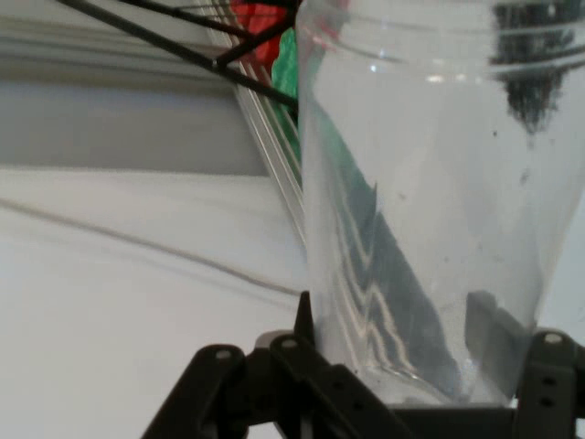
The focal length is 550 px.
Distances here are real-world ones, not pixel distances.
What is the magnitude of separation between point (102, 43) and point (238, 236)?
0.47 metres

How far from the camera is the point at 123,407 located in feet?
1.99

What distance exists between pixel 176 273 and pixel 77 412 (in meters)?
0.23

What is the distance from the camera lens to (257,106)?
1.01m

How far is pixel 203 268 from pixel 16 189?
0.28 metres

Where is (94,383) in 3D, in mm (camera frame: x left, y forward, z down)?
(218, 615, 181)

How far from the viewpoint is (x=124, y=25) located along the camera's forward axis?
0.73 m

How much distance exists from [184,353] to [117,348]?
7.8 cm

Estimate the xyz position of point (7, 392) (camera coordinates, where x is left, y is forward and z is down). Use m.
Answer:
(0.296, 0.579, 0.180)

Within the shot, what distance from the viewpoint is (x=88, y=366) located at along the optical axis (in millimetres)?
627

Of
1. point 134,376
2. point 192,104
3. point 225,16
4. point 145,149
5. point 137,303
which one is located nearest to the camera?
point 134,376

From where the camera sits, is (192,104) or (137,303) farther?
(192,104)

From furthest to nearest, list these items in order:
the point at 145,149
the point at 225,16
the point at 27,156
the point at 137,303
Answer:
the point at 225,16 → the point at 145,149 → the point at 27,156 → the point at 137,303

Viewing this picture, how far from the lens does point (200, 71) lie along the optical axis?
1.10 m

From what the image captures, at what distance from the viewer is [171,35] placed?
1112 millimetres

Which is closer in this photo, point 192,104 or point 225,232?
point 225,232

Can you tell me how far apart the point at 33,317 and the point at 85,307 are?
0.190 ft

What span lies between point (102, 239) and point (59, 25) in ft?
1.50

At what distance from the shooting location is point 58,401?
1.933 feet

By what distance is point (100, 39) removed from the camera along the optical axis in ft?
3.31

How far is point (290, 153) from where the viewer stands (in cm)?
92.1

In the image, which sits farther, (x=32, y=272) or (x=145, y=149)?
(x=145, y=149)

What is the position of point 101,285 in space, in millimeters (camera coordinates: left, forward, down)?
(242, 707, 84)
